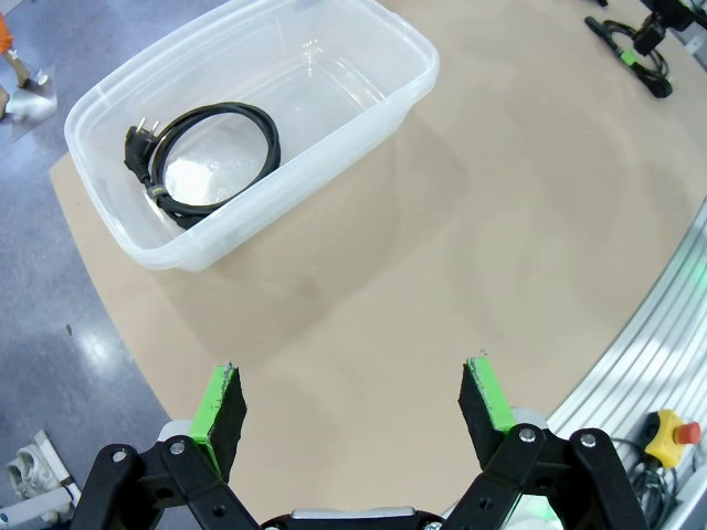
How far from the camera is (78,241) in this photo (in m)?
0.385

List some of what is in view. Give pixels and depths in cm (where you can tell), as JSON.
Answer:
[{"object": "red stop button", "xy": [668, 432], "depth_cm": 46.3}, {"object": "clear plastic bin", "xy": [376, 110]}]

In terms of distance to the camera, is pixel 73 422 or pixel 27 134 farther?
pixel 27 134

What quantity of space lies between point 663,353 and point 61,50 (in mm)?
2708

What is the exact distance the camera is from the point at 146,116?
376 millimetres

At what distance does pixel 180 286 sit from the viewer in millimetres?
382

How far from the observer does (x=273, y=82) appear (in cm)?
43.6

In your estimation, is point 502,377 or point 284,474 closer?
point 284,474

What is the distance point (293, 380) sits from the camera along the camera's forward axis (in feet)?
1.209

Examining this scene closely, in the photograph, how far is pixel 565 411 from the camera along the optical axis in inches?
20.60

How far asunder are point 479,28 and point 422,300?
424mm

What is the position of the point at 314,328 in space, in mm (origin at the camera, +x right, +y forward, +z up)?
(-36, 382, -55)

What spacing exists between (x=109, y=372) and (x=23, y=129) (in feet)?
4.337

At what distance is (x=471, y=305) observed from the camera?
15.68 inches

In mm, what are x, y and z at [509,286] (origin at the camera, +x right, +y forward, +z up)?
(169, 406, -16)

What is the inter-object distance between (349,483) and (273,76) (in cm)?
45.6

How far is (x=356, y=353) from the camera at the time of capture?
1.243 ft

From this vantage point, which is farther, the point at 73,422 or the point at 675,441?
the point at 73,422
